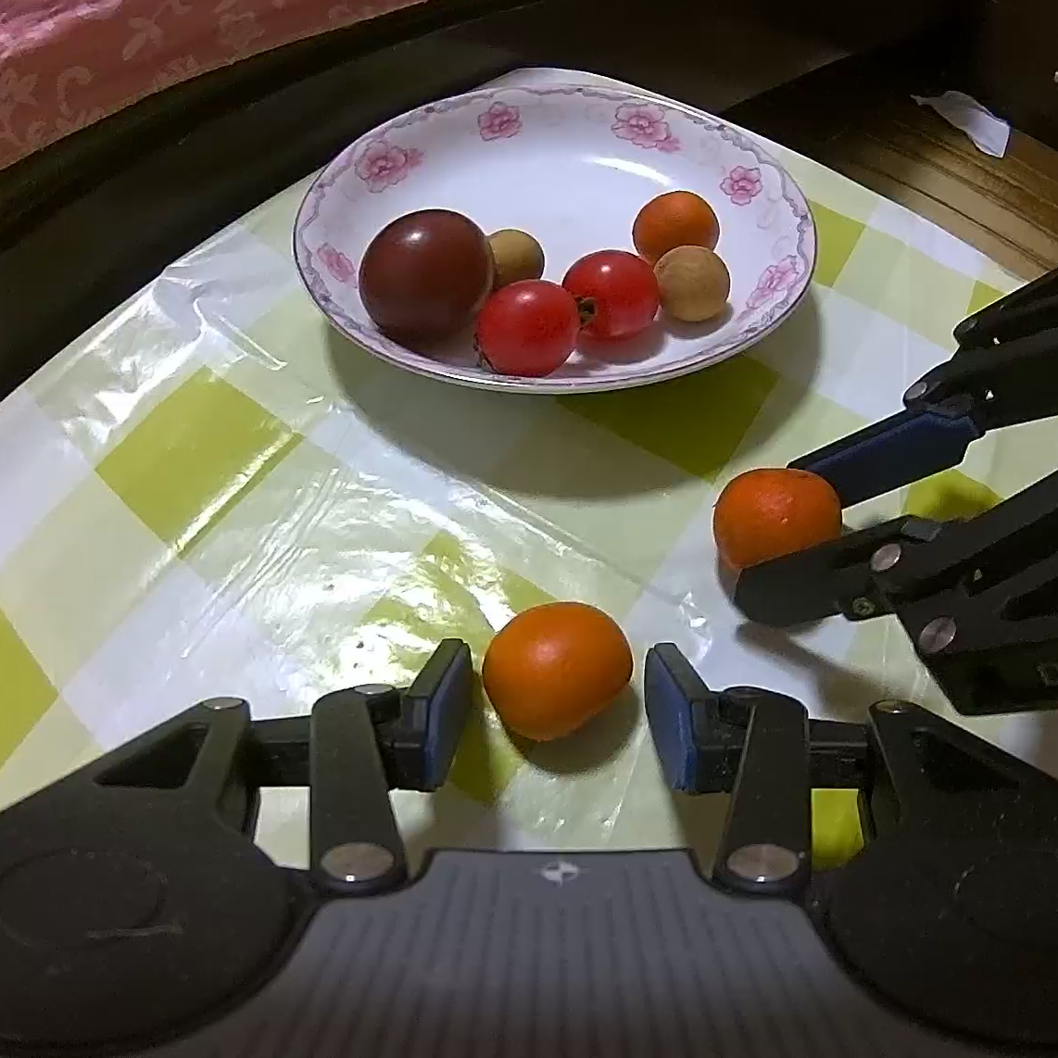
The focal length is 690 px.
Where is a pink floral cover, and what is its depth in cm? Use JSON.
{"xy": [91, 21], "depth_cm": 16.5}
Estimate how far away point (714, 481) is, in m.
0.20
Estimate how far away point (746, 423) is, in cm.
21.2
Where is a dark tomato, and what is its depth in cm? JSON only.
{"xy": [426, 276], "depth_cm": 18.6}
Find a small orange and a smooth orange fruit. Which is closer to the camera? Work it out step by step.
Small orange: at (676, 227), depth ≈ 21.8 cm
Smooth orange fruit: at (556, 670), depth ≈ 14.1 cm
Compare the depths: 14.1 < 21.8
Closer to the camera: smooth orange fruit
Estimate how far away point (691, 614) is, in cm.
17.7
